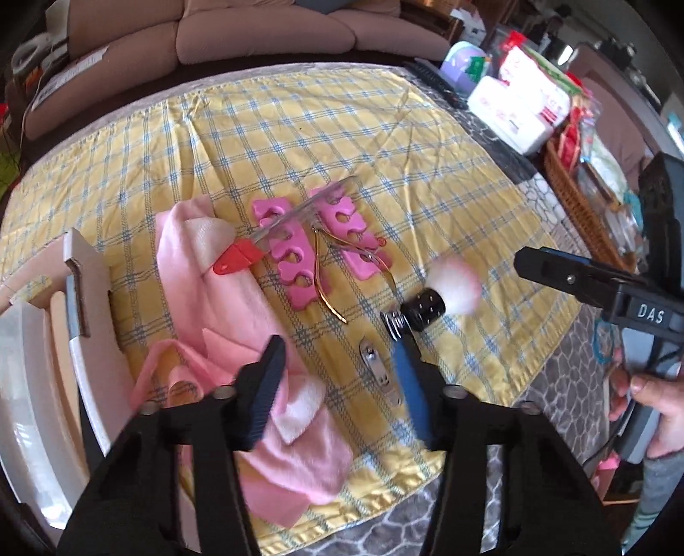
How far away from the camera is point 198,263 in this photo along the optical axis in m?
0.154

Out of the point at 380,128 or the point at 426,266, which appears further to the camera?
the point at 380,128

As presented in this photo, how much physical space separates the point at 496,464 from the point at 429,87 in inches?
24.47

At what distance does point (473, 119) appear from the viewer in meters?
0.399

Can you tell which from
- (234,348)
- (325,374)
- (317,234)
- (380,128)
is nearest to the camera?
(234,348)

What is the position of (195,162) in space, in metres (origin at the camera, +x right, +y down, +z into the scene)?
(-0.142, -0.110, 0.213)

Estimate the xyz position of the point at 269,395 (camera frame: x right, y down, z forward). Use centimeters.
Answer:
(-2.5, 4.3, 8.6)

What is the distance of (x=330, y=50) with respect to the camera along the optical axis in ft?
2.219

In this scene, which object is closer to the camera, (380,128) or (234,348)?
(234,348)

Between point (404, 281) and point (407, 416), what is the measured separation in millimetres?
107

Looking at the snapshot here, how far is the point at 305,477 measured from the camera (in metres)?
0.108

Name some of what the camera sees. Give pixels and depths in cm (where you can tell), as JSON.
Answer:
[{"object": "open white box", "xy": [85, 278]}, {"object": "yellow checked cloth", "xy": [299, 141], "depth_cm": 25.6}, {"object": "pink towel", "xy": [239, 300], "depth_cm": 15.5}, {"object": "red-handled nail file", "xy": [239, 257], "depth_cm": 16.9}]

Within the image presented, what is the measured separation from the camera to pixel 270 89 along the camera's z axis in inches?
11.40

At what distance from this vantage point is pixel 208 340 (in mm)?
147

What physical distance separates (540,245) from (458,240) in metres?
0.159

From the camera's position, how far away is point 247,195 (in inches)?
8.41

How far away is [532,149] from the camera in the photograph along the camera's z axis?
14.33 inches

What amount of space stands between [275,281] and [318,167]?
0.129 metres
